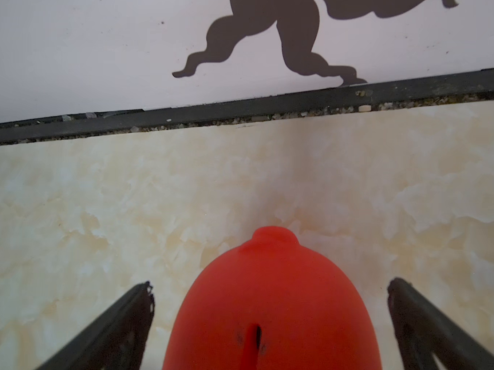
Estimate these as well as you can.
Prompt: What's the camera depth reading for the red pig near (270, 297), in inches? A rough figure will do. Answer in JSON.
Response: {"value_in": 4}

